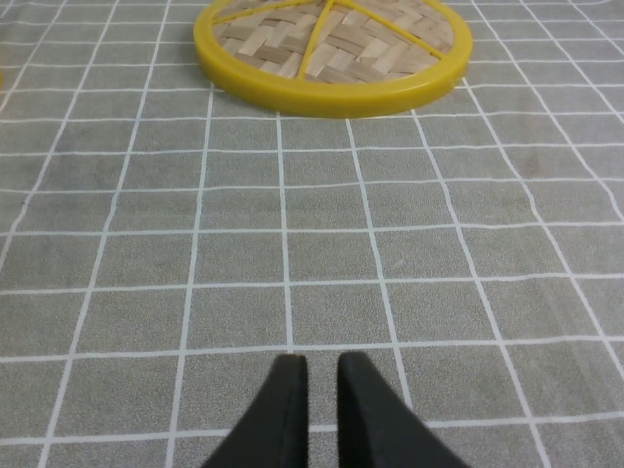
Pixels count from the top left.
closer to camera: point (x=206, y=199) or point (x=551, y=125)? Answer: Point (x=206, y=199).
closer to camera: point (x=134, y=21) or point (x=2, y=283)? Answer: Point (x=2, y=283).
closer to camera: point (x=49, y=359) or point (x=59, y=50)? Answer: Point (x=49, y=359).
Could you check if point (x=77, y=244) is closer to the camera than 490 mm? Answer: Yes.
